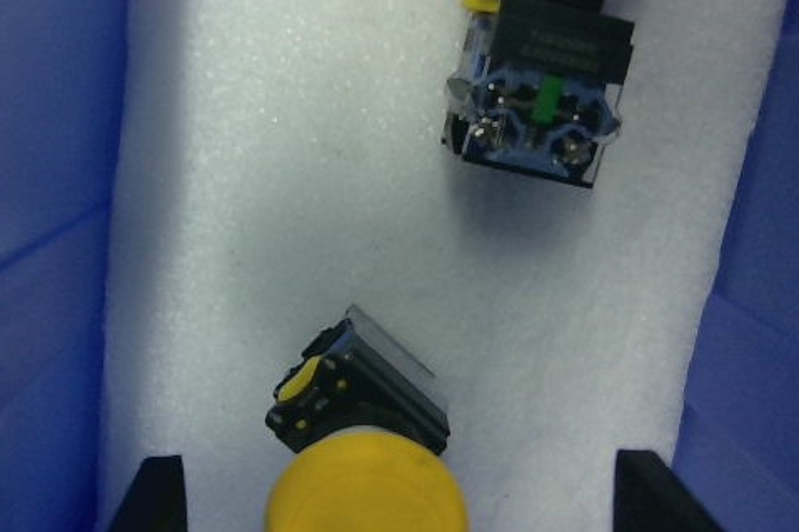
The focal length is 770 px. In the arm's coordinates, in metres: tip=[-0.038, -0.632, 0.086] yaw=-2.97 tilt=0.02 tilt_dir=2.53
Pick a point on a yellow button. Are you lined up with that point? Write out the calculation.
Yellow button: pixel (366, 524)
Spot straight below the gripper: (394, 480)
Gap right in the image ≈ -0.006 m
Gap up in the image ≈ 0.000 m
Image right, in the arm's axes = (cos(yaw), sin(yaw)) = (cos(-2.97), sin(-2.97)) = (-0.985, -0.171)
Image up, in the arm's axes = (-sin(yaw), cos(yaw)) = (0.171, -0.985)
Move = gap right × image right + gap up × image up = -0.006 × (-0.985, -0.171) + 0.000 × (0.171, -0.985) = (0.006, 0.001) m
Target = tip + move = (-0.038, -0.632) + (0.006, 0.001) = (-0.032, -0.631) m
Distance to move = √(0.006² + 0.001²) = 0.006 m
Lined up (within 0.02 m)? 0.006 < 0.02, so yes
